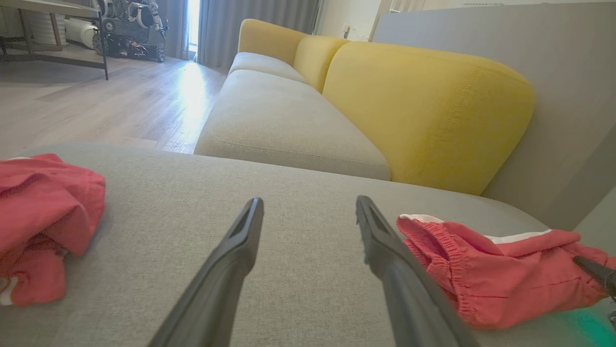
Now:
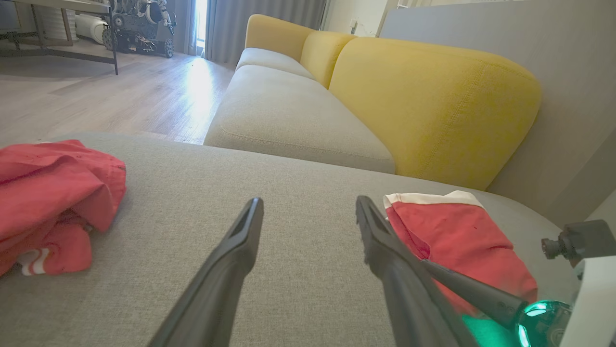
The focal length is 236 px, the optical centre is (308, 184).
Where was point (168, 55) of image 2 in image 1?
[160, 59]
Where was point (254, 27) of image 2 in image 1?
[247, 31]
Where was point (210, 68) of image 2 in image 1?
[203, 73]
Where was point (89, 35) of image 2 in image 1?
[79, 40]
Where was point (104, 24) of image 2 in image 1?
[94, 28]
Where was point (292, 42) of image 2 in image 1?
[285, 46]
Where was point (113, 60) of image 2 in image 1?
[103, 65]
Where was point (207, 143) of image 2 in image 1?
[197, 152]
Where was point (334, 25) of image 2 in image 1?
[327, 29]
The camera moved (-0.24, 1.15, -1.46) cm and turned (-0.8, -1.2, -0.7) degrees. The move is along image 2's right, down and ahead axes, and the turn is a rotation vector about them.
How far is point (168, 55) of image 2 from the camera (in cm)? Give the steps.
Match in image 1: (160, 59)
Lens distortion: small
Without the rotation = (160, 59) rotated by (0.8, 1.2, 0.7) degrees = (167, 55)
Parallax in x = 167 - 168 = -1 px, too small to triangulate
Depth by eye ≈ 266.6 cm
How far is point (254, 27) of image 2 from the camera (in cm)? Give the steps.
Match in image 1: (247, 31)
Lens distortion: small
Without the rotation = (247, 31) rotated by (0.8, 1.2, 0.7) degrees = (254, 26)
Parallax in y = 26 - 27 = -1 px, too small to triangulate
Depth by eye ≈ 246.8 cm
